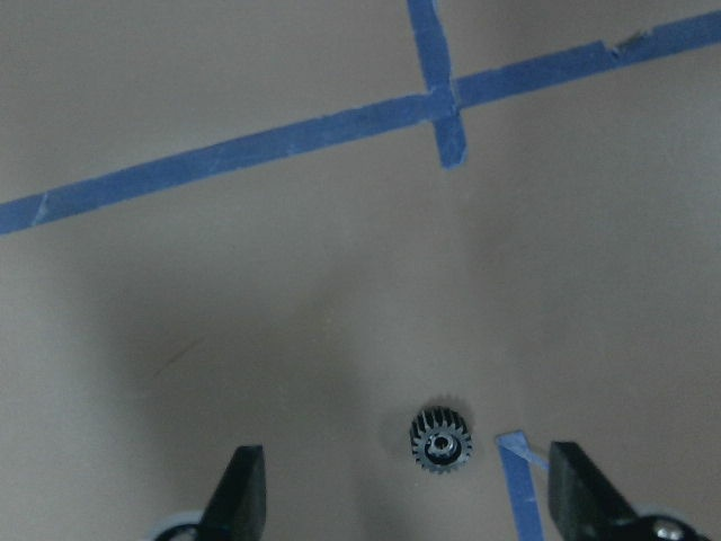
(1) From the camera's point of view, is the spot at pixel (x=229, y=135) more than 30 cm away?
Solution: no
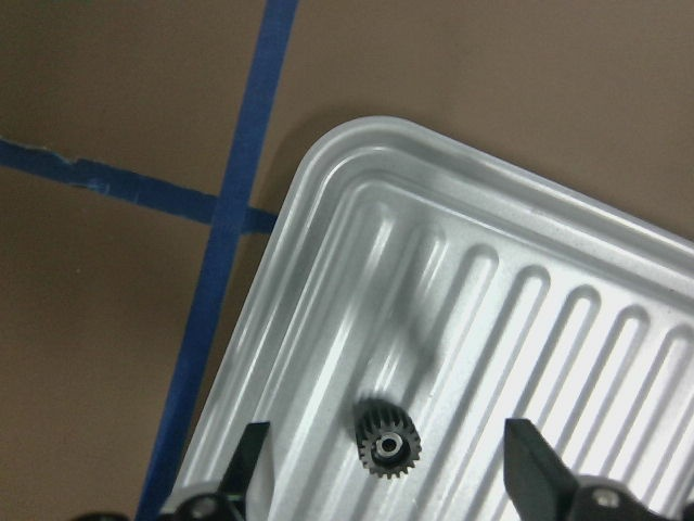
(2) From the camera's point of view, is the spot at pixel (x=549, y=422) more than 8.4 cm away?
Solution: yes
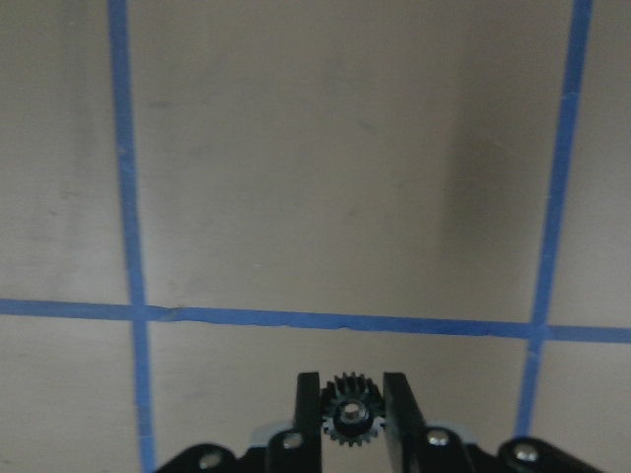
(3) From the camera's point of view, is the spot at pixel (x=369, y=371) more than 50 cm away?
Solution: no
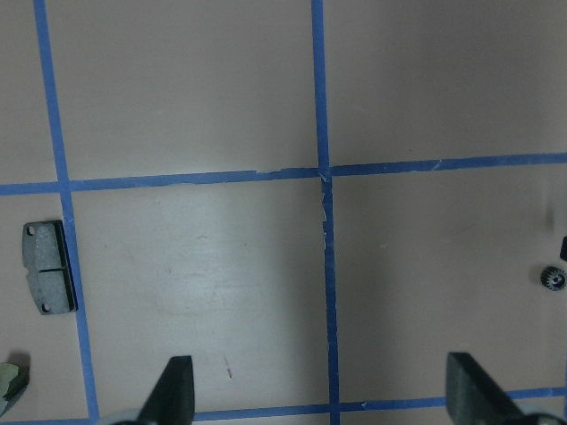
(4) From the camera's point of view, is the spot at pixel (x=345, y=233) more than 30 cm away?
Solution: yes
